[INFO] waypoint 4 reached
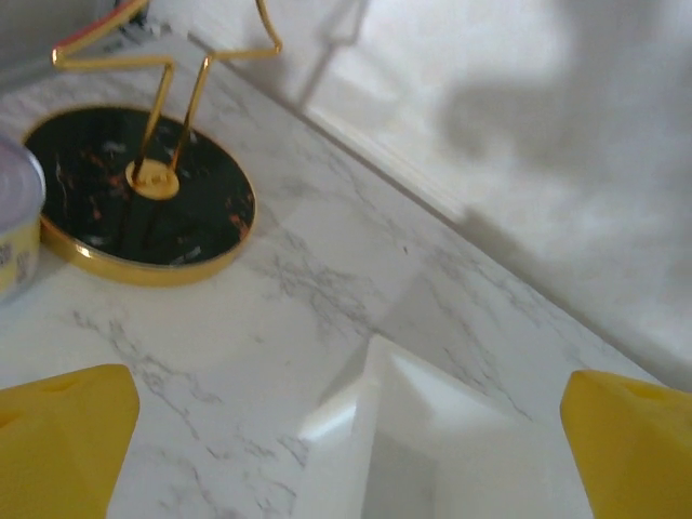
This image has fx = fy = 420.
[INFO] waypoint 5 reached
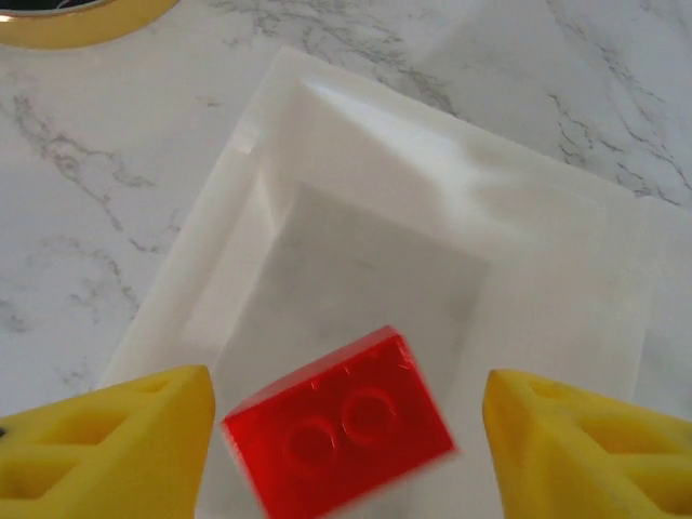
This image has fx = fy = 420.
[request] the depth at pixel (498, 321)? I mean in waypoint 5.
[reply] 19.4 cm
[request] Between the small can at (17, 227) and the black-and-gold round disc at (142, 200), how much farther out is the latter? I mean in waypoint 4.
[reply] 9.2 cm
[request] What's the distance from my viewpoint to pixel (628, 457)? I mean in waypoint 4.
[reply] 7.4 cm
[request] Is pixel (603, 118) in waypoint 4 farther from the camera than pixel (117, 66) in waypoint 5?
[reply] Yes
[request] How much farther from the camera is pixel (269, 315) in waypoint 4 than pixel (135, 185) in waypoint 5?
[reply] 11.2 cm
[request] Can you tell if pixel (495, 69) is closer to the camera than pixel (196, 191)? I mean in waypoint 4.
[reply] No
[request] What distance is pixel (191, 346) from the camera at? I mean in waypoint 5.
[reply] 12.9 cm
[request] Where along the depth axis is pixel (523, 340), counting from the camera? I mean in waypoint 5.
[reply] 19.4 cm
